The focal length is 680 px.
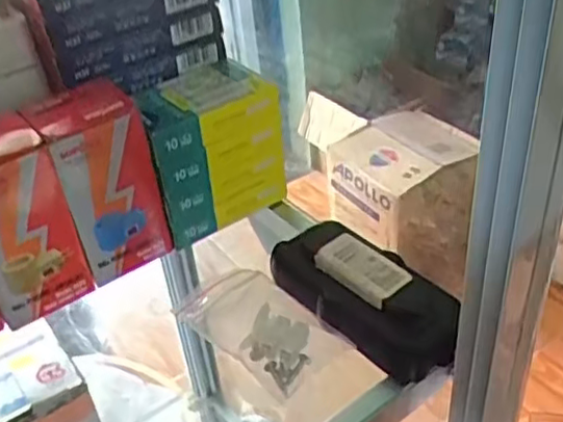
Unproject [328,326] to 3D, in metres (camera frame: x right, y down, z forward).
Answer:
(0.023, 0.058, 0.339)

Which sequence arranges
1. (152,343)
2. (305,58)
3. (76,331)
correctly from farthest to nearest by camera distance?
(305,58)
(152,343)
(76,331)

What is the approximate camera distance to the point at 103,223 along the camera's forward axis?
36.5 cm

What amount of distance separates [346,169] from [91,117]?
1.039 m

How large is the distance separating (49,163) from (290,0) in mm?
1188

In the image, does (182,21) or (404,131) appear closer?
(182,21)

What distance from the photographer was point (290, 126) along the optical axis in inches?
66.90

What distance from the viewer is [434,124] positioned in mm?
1411

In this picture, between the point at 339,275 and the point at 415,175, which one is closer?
the point at 339,275

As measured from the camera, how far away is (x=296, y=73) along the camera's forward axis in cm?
164.0

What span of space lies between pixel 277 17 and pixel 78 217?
1.239 meters

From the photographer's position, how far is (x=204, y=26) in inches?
15.60

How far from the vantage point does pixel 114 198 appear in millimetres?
361

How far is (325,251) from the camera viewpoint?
35.0 centimetres

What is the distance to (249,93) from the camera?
1.260 ft

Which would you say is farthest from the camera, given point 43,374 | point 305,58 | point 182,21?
point 305,58

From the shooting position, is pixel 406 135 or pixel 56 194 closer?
pixel 56 194

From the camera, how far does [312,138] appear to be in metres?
1.566

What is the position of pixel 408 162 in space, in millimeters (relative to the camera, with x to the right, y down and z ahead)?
(242, -92, 1300)

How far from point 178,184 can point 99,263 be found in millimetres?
61

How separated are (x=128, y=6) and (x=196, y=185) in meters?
0.103

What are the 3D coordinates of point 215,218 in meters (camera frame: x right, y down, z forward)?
(-0.039, 0.005, 0.412)
